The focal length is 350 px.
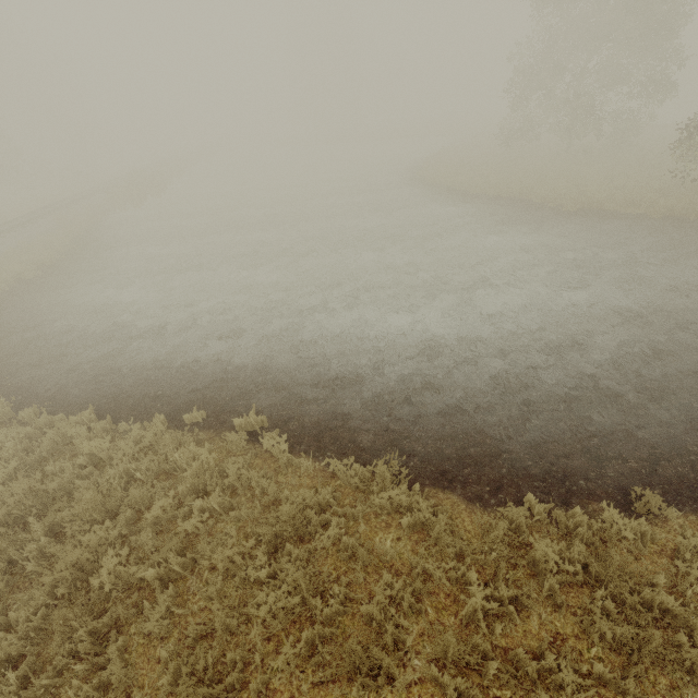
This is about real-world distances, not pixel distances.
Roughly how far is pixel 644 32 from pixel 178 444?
2822 cm

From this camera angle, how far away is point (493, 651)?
3.77 meters

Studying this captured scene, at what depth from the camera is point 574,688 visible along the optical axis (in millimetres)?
3264

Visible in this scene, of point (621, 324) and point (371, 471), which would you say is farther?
point (621, 324)

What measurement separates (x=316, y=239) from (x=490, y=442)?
1288 cm

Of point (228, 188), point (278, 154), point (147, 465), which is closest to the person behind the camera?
point (147, 465)

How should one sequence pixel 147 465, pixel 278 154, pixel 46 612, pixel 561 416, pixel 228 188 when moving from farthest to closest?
pixel 278 154 > pixel 228 188 > pixel 561 416 > pixel 147 465 > pixel 46 612

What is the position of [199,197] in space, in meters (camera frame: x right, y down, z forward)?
(-11.98, -12.07, 27.89)

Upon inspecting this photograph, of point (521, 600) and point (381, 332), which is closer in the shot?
point (521, 600)

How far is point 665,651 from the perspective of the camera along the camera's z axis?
11.3ft

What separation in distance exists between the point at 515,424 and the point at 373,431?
255cm

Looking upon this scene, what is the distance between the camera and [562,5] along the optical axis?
1994 cm

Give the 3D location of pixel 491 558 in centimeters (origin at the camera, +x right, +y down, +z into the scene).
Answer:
(177, 260, 433)

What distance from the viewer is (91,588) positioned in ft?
15.4

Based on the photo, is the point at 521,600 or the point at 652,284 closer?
the point at 521,600

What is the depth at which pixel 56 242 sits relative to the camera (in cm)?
1897

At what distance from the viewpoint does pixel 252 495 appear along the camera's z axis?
560 cm

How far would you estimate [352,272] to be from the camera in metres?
12.8

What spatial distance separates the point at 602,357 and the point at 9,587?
36.1 ft
